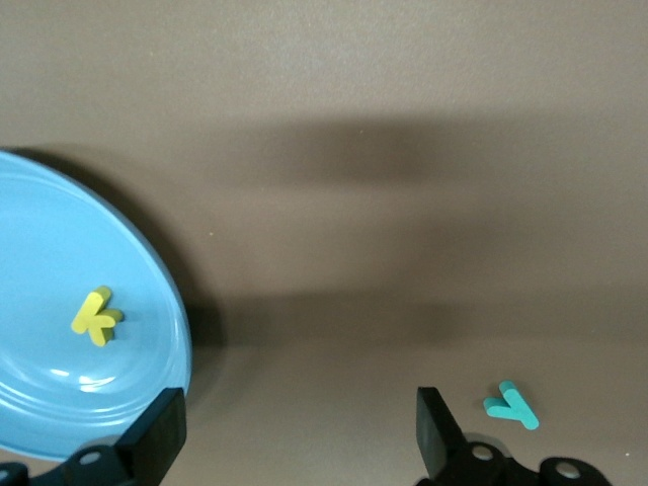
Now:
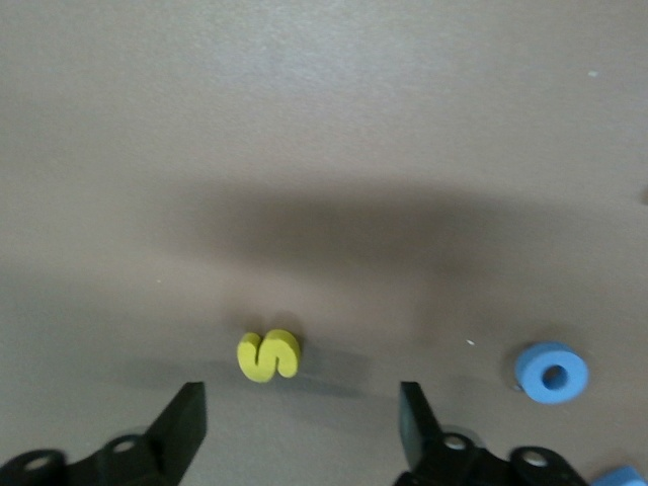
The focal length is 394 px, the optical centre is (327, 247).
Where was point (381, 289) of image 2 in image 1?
[563, 436]
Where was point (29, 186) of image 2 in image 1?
[333, 418]
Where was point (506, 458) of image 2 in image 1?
on the gripper
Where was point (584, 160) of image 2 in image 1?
out of view
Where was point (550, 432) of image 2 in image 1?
out of view
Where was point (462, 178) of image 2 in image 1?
[610, 373]
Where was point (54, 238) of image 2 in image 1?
[349, 440]
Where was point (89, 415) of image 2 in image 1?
out of view
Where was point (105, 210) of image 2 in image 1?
[381, 422]
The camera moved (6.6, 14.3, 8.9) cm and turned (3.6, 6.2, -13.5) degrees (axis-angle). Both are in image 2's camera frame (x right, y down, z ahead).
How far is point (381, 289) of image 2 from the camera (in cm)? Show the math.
Match in image 1: (563, 436)
Lens distortion: small
With the camera's turn undone = (563, 436) rotated by (-3.6, -6.2, 13.5) degrees = (465, 502)
Parallax in y = 502 - 289 = 213 px
Pixels from centre = 502 - 247 = 255 px
Depth = (focal length * move down - pixels from centre * move ahead) / parallax = (394 * 14.3 - 255 * 8.9) / 213 = (5634.2 - 2269.5) / 213 = 3364.7 / 213 = 15.8 cm
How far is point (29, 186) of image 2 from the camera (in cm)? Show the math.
Match in image 1: (333, 418)
Lens distortion: small
With the camera's turn undone = (333, 418) rotated by (-3.6, -6.2, 13.5) degrees = (245, 441)
Parallax in y = 441 - 186 = 255 px
Pixels from centre = 441 - 247 = 194 px
Depth = (focal length * move down - pixels from centre * move ahead) / parallax = (394 * 14.3 - 194 * 8.9) / 255 = (5634.2 - 1726.6) / 255 = 3907.6 / 255 = 15.3 cm
